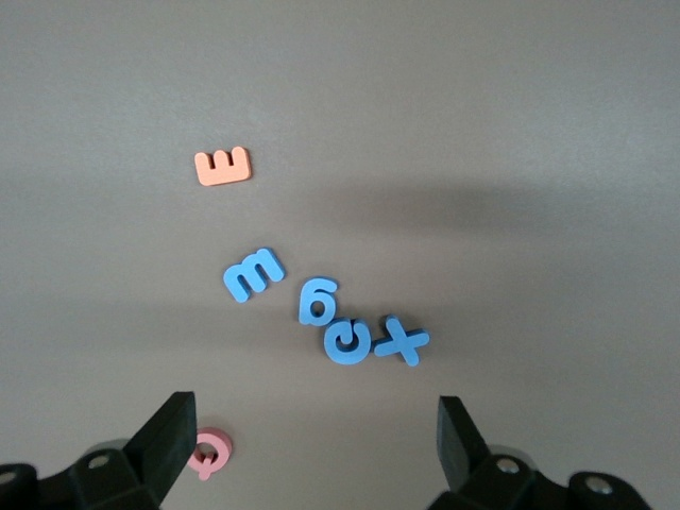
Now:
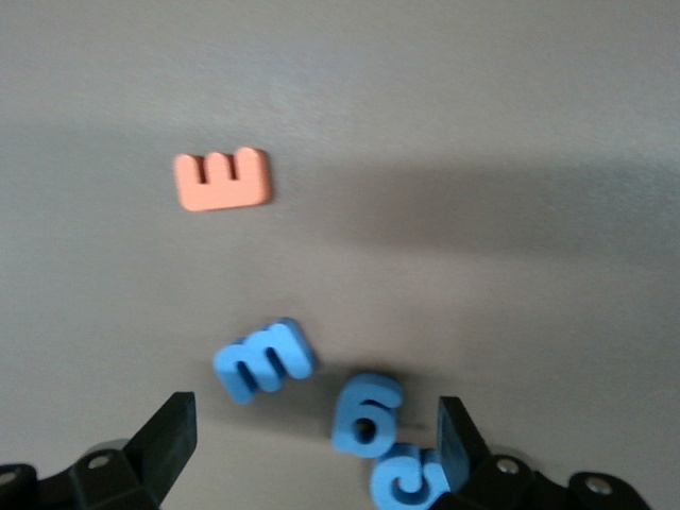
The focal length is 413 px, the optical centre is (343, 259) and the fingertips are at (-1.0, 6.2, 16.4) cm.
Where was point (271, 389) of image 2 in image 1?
[260, 290]
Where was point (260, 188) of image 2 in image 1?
[247, 170]
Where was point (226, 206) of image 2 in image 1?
[226, 181]
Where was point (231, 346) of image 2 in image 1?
[233, 266]
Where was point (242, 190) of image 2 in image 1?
[236, 172]
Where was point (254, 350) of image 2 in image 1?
[248, 266]
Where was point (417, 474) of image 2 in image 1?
[350, 332]
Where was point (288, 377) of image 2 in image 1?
[270, 281]
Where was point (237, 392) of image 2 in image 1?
[238, 294]
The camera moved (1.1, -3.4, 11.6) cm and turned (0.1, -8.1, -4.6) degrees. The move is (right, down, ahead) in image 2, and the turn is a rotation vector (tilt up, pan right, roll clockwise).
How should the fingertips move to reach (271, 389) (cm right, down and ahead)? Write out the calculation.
Same point in image 1: (260, 290)
Lens distortion: small
Corrected for the turn = (260, 290) rotated by (-0.1, 8.1, 4.6) degrees = (317, 286)
Shift in y = 286 − 389 = -103 px
Pixels from centre = 286 − 259 = 27 px
Depth = (focal length × move down − pixels from centre × move ahead) / shift = (413 × (-3.4) − 27 × 11.6) / (-103) = (-1404.2 − 313.2) / (-103) = -1717.4 / (-103) = 16.7 cm
Right of the camera = (x − centre x) × depth / focal length = (271 − 343) × 16.7 / 413 = -2.9 cm
Down from the camera = (y − centre y) × depth / focal length = (389 − 259) × 16.7 / 413 = 5.3 cm
Offset = (right, down, depth) − fingertips = (-2.9, 5.3, 16.7) − (-1.0, 6.2, 16.4) = (-1.9, -0.9, 0.3) cm
Between the fingers? yes
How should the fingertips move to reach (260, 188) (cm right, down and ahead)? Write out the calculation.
Same point in image 1: (247, 170)
Lens distortion: small
Corrected for the turn = (247, 170) rotated by (-0.1, 8.1, 4.6) degrees = (314, 168)
Shift in x = 314 − 260 = 54 px
Pixels from centre = 314 − 343 = -29 px
Depth = (focal length × move right − pixels from centre × move ahead) / shift = (413 × 1.1 − (-29) × 11.6) / 54 = (454.3 − (-336.4)) / 54 = 790.7 / 54 = 14.6 cm
Right of the camera = (x − centre x) × depth / focal length = (260 − 343) × 14.6 / 413 = -2.9 cm
Down from the camera = (y − centre y) × depth / focal length = (188 − 259) × 14.6 / 413 = -2.5 cm
Offset = (right, down, depth) − fingertips = (-2.9, -2.5, 14.6) − (-1.0, 6.2, 16.4) = (-1.9, -8.7, -1.8) cm
Between the fingers? no
